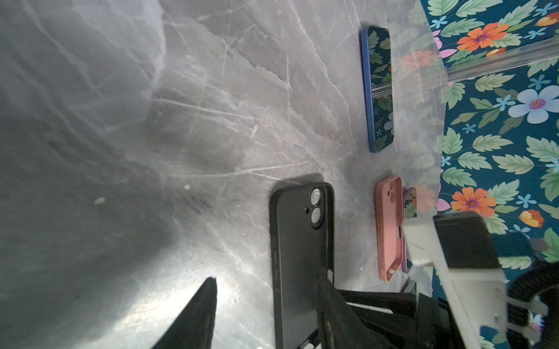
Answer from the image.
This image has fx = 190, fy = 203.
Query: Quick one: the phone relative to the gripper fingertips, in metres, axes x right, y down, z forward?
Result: 0.147, -0.158, 0.165
